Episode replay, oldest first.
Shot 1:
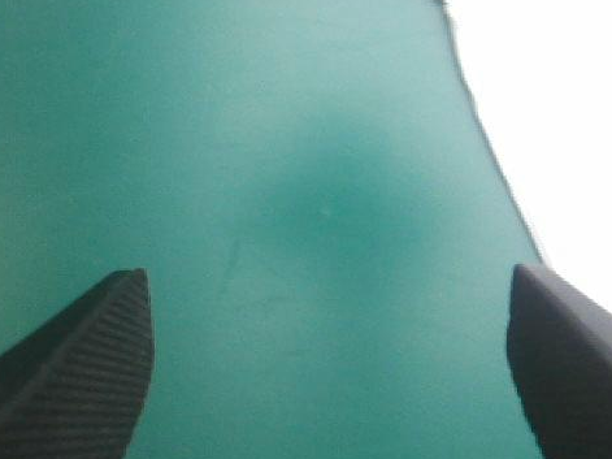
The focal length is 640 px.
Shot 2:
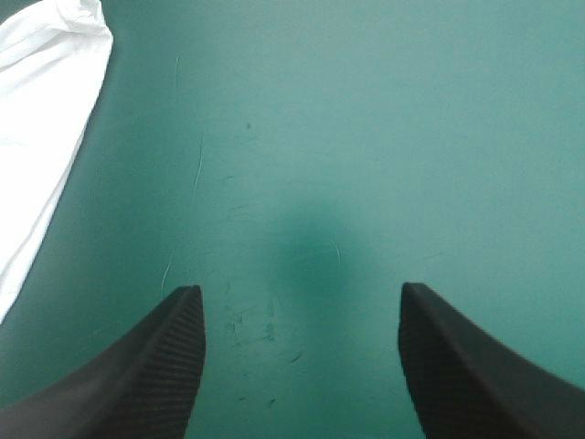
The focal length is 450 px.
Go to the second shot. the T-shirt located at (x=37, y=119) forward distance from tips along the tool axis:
0.202 metres
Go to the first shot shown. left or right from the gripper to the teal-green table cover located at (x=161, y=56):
left
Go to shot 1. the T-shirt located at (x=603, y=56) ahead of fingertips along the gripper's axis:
0.132 metres
